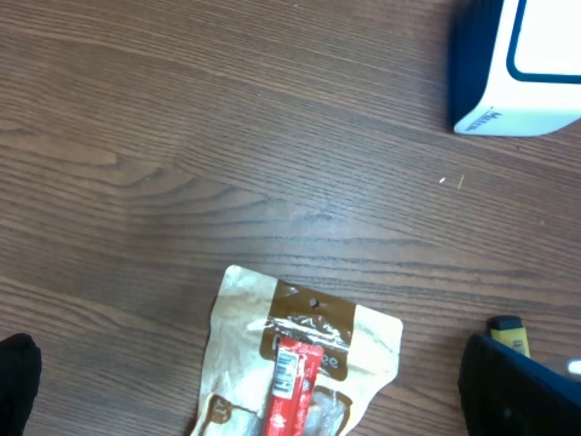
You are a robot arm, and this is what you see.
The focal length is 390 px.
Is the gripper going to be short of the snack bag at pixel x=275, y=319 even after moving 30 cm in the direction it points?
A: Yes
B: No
B
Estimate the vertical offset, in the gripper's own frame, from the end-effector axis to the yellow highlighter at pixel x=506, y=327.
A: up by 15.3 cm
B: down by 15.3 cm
B
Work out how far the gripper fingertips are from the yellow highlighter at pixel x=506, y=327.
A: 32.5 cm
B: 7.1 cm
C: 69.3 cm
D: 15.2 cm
A
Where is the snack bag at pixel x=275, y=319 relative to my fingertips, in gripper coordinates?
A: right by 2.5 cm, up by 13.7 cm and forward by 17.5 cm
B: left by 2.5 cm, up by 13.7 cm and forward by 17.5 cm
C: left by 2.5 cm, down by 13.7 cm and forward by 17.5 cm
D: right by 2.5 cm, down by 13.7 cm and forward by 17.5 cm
D
